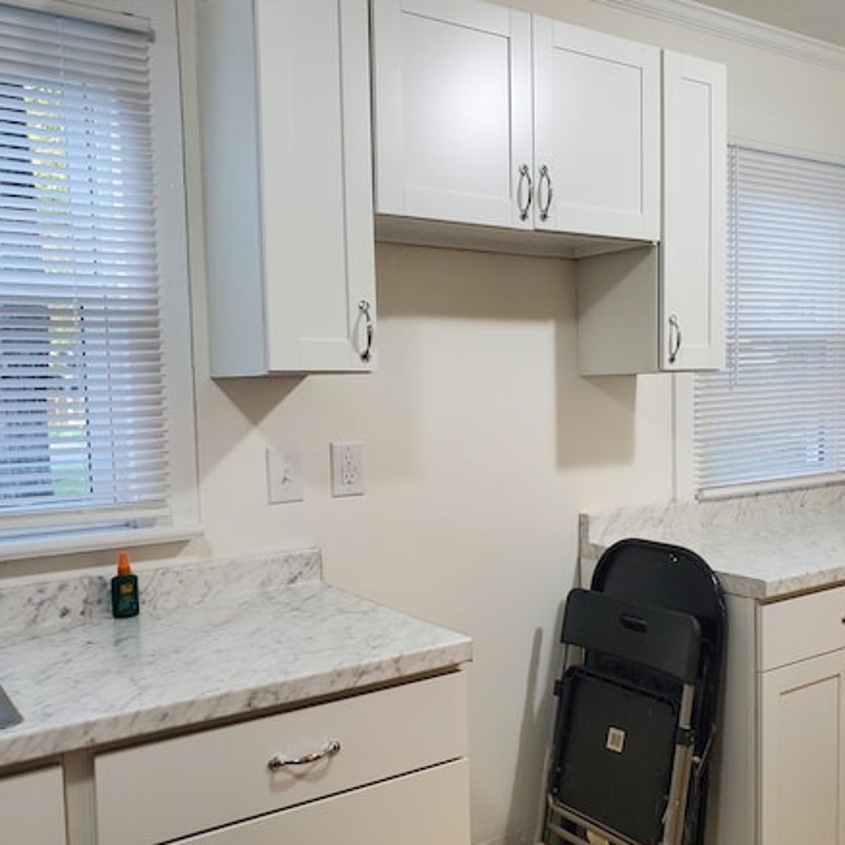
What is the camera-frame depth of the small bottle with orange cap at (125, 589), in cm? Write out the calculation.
Opposite edges: (123, 552), (125, 618)
Physical size parallel to the image plane ~ 13.5 cm
Apparent size = sqrt((125 - 123)**2 + (618 - 552)**2) = 66 px
Focal length ~ 940 px
Depth = focal length * physical size / apparent size = 940 * 13.5 / 66 = 192.3 cm
